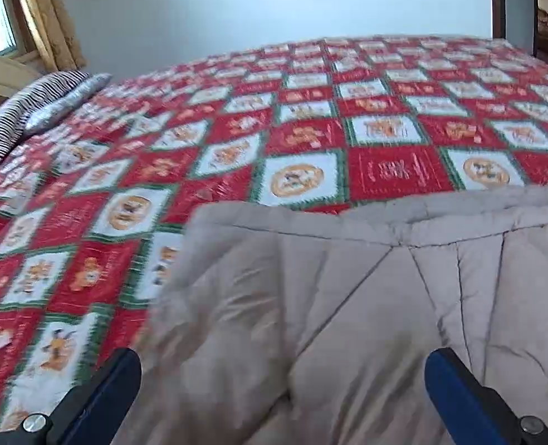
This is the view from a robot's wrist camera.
Q1. What's the distance to pixel (319, 4) from the camera position? Tell me briefly.
A1. About 165.8 cm.

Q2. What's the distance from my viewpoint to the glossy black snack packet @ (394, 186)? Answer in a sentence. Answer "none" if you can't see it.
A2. none

